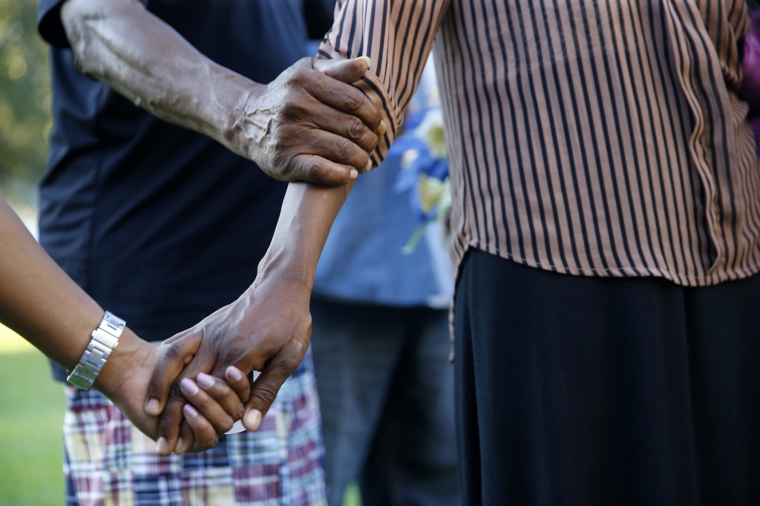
Q: How far does the plaid shorts lie from the point of view of this shot?
A: 4 feet
